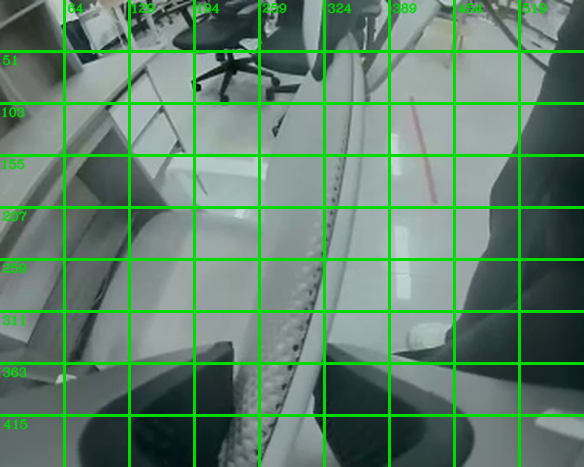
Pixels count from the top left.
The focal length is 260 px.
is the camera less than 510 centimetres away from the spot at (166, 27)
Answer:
yep
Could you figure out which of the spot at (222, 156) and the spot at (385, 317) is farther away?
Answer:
Looks like the spot at (222, 156).
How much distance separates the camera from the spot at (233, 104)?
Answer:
It's about 166 centimetres away.
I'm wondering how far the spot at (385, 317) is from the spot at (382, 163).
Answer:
~76 centimetres
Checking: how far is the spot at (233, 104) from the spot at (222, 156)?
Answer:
Roughly 54 centimetres.
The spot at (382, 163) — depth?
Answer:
The spot at (382, 163) sits about 128 centimetres away.
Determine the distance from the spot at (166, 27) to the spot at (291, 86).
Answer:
It comes to 328 centimetres.
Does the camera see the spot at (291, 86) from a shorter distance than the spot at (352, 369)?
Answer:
nope
